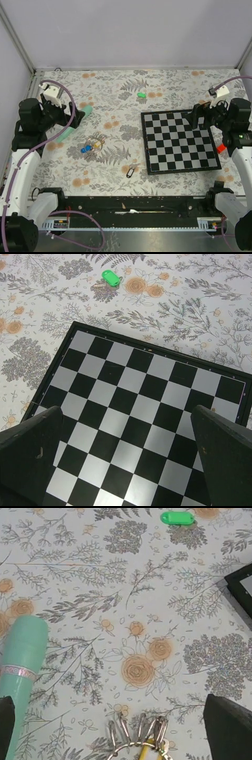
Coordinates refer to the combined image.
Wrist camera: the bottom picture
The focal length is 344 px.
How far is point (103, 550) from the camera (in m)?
0.467
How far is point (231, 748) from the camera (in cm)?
11.5
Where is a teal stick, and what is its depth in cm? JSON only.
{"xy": [20, 674], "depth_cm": 35.1}
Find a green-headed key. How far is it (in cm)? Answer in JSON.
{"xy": [177, 518], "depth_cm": 49.7}
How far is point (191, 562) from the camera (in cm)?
47.7
